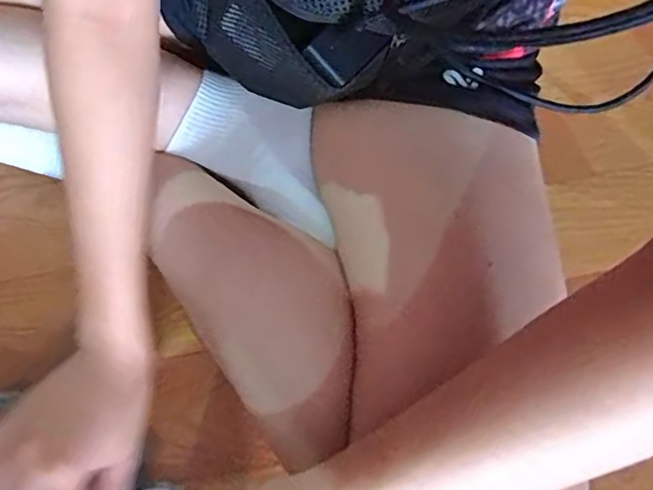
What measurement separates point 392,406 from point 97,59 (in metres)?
0.24

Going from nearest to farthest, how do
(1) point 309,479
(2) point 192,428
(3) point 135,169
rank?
1. (1) point 309,479
2. (3) point 135,169
3. (2) point 192,428

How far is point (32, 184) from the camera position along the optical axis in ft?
1.48

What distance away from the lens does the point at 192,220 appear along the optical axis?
400mm

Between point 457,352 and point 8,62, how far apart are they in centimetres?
33.2

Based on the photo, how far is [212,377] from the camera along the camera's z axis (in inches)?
16.48

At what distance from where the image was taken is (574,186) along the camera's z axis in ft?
1.77

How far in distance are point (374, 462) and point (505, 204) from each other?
182 millimetres

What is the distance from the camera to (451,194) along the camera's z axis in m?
0.36

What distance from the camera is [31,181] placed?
45.4 cm

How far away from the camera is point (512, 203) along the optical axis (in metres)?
0.38

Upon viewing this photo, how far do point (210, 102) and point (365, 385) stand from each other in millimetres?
230

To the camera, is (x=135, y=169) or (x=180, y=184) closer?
(x=135, y=169)

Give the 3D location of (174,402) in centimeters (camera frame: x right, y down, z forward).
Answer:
(-10.8, 10.8, 40.3)

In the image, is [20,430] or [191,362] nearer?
[20,430]

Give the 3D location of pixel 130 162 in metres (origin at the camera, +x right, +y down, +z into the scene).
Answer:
(-0.117, -0.049, 0.322)

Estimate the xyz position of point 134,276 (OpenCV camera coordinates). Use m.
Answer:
(-0.118, 0.019, 0.341)

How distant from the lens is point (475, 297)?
0.33 m

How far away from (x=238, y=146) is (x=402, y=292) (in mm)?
171

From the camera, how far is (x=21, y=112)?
37.8cm

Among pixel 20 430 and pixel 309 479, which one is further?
pixel 20 430

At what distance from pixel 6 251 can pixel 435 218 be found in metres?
0.33

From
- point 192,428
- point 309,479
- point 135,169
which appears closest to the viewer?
point 309,479
